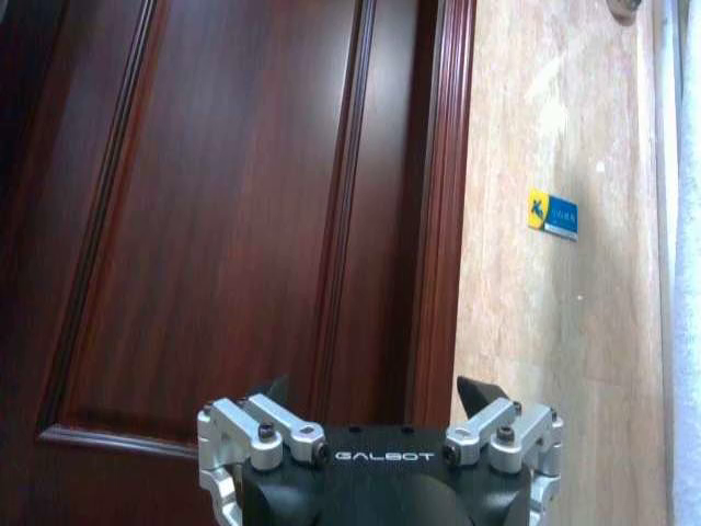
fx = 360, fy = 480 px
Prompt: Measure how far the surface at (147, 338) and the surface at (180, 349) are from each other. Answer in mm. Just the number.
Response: 55

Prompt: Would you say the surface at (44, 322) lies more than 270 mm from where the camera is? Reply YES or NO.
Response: YES

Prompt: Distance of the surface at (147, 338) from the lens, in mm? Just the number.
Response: 607

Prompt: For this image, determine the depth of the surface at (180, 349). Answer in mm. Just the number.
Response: 618

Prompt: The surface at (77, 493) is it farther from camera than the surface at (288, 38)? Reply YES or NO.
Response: NO

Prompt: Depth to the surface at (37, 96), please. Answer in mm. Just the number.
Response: 611

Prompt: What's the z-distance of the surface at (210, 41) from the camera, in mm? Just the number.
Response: 711

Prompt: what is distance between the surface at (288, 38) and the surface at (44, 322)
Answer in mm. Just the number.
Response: 593

